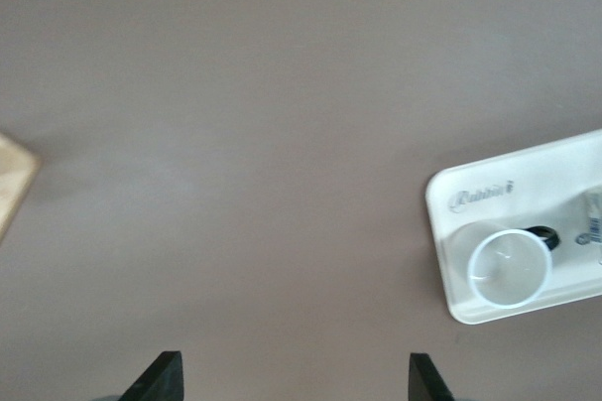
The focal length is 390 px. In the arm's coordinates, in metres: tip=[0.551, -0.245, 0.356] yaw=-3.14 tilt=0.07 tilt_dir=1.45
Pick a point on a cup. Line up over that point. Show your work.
Cup: at (505, 263)
Going straight down, the gripper lands at: (314, 233)
Error right in the picture ≈ 0.262 m
Error up in the picture ≈ -0.047 m
Picture right, in the arm's axes = (cos(yaw), sin(yaw)) = (cos(-3.14), sin(-3.14)) = (-1.000, -0.002)
Picture up, in the arm's axes = (-sin(yaw), cos(yaw)) = (0.002, -1.000)
Move = error right × picture right + error up × picture up = 0.262 × (-1.000, -0.002) + (-0.047) × (0.002, -1.000) = (-0.262, 0.046) m
Goal = tip + move = (0.551, -0.245) + (-0.262, 0.046) = (0.289, -0.199) m
Distance to move = √((-0.262)² + 0.046²) = 0.266 m
Lined up to begin with (within 0.02 m)? 0.266 ≥ 0.02, so no
